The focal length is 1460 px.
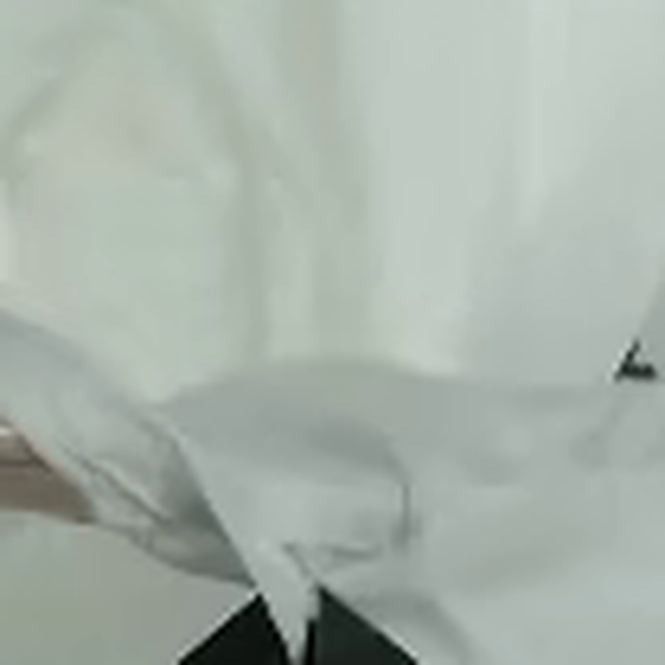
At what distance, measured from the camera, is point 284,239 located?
0.41 m

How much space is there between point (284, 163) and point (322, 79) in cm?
3.2

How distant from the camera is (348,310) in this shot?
427mm

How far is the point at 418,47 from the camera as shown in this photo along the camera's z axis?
1.452ft

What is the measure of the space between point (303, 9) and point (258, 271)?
9.1cm

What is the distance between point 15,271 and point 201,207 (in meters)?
0.05

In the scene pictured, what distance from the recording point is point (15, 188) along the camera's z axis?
34.9 centimetres

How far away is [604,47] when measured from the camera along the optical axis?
454mm

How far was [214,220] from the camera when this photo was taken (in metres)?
0.38

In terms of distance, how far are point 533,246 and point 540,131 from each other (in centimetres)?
3.4

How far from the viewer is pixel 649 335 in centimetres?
45.7

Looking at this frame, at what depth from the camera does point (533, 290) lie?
0.45 meters

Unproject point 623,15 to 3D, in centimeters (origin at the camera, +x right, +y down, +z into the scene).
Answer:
(8.7, -9.5, 45.5)

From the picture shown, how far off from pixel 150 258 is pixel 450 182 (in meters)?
0.12

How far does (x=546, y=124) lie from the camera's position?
450mm

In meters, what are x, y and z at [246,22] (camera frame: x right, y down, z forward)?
(-0.025, -0.089, 0.429)

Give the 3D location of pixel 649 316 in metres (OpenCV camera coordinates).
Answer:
(0.097, -0.005, 0.457)

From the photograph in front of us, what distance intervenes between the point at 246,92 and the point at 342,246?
51 mm
